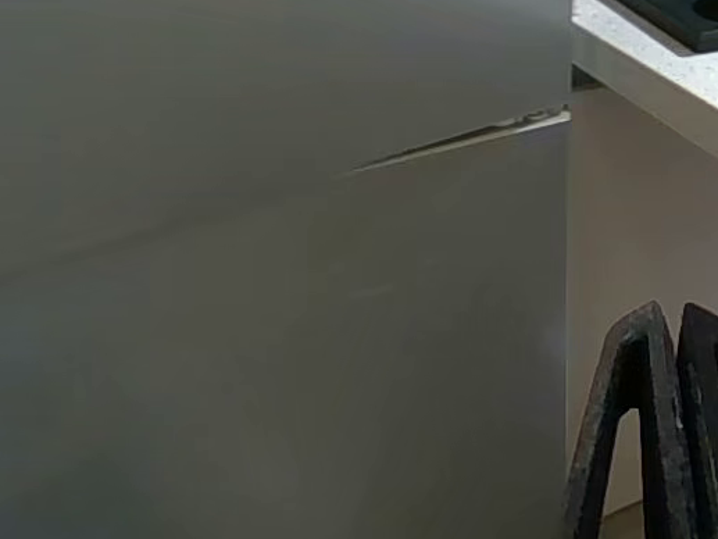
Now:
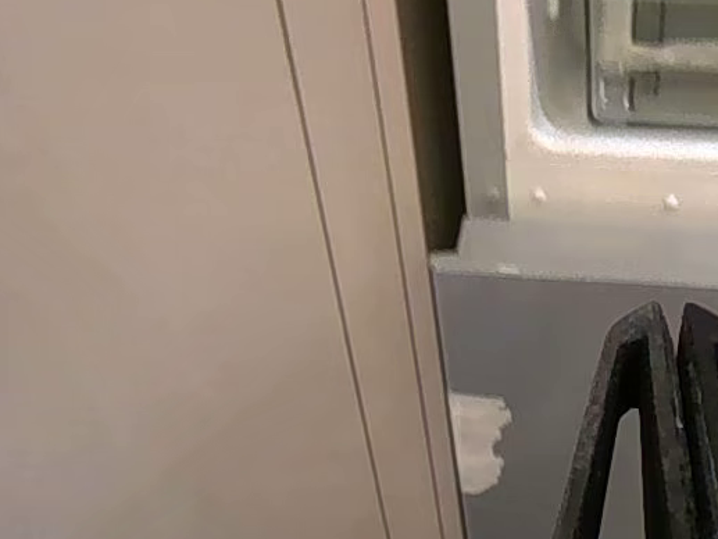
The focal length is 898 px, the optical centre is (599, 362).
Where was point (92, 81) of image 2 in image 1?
out of view
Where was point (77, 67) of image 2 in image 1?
out of view
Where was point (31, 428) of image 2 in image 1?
out of view
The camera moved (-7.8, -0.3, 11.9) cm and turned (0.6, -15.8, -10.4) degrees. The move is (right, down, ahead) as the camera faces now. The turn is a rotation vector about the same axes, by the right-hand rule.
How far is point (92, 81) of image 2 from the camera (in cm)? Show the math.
Match in image 1: out of view, so can't triangulate
Depth ~ 57.1 cm
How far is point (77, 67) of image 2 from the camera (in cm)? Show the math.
Match in image 1: out of view, so can't triangulate
Depth ~ 56.5 cm
